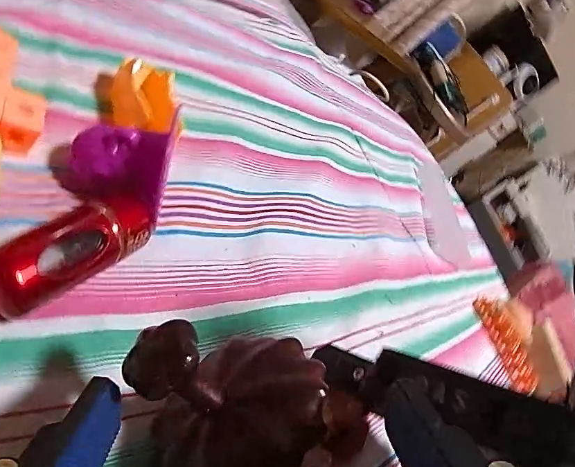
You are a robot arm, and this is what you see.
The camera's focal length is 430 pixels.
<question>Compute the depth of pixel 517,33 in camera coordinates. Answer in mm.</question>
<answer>1931 mm</answer>
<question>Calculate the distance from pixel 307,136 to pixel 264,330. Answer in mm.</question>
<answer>222 mm</answer>
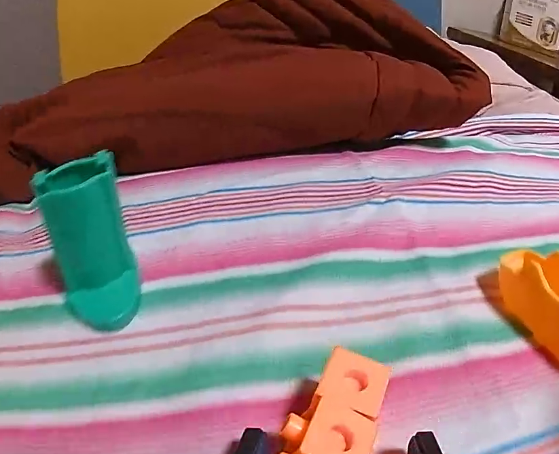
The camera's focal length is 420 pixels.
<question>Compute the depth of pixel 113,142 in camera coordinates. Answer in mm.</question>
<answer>268 mm</answer>
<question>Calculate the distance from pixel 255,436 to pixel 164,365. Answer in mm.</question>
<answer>56 mm</answer>
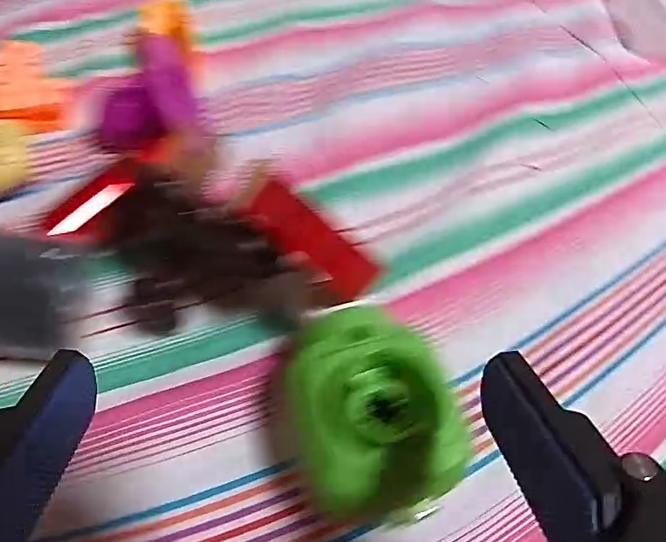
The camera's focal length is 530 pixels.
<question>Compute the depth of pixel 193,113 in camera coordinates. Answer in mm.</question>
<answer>218 mm</answer>
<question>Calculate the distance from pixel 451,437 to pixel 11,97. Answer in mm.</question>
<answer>241 mm</answer>
